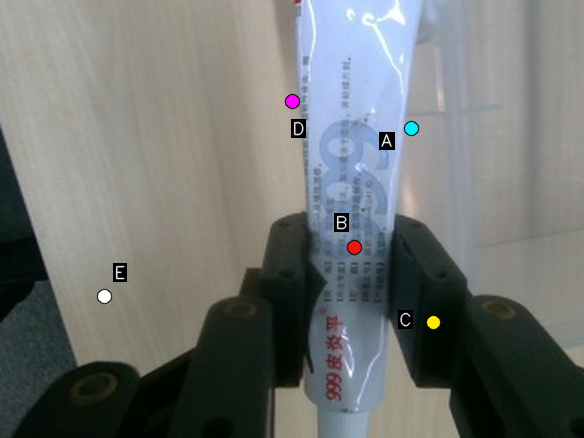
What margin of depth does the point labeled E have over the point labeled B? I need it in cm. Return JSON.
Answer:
{"result_cm": 16.2}
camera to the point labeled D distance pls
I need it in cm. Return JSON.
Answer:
{"result_cm": 22.5}
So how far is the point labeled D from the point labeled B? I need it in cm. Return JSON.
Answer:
{"result_cm": 15.6}
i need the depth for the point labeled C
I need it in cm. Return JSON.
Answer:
{"result_cm": 7.3}
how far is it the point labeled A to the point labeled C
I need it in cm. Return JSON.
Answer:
{"result_cm": 18.1}
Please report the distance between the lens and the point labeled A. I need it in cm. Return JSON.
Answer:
{"result_cm": 23.2}
